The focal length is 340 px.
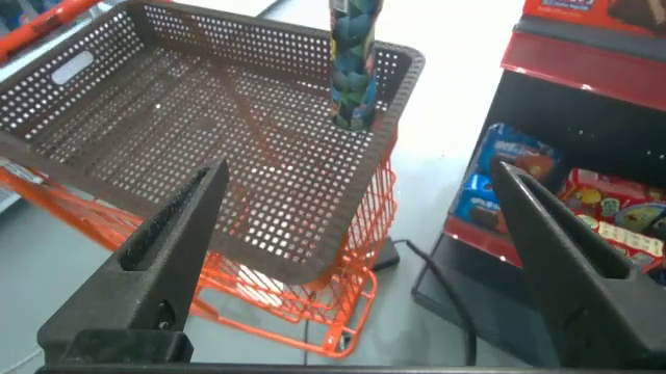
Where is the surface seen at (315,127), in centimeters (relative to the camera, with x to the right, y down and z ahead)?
(-2.4, -9.4, 49.4)

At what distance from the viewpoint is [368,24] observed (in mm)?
348

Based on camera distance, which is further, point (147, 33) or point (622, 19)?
point (147, 33)

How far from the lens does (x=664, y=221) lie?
615 mm

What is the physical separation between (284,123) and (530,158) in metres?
0.52

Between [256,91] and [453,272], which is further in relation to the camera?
[453,272]

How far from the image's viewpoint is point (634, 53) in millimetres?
338

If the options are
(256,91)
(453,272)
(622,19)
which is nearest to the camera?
(622,19)

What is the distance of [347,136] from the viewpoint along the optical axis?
1.572 ft

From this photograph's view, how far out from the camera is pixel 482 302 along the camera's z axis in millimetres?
1087

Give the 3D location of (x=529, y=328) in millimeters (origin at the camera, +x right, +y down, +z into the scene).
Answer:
(601, 420, 1030)

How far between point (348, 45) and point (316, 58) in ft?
0.57

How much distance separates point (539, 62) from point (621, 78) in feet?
0.26

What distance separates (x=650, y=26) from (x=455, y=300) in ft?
3.02

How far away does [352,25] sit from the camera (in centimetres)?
34.2

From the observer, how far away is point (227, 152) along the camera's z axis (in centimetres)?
48.0

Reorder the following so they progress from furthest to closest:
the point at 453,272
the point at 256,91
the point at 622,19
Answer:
the point at 453,272
the point at 256,91
the point at 622,19

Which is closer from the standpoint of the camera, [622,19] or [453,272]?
[622,19]

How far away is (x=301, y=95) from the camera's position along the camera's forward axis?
53.4cm

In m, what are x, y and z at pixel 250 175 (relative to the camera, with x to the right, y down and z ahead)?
(-0.110, -0.022, 0.456)

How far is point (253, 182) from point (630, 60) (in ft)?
1.43

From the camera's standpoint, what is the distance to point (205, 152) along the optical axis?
0.48 m

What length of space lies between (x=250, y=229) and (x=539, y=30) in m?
0.40
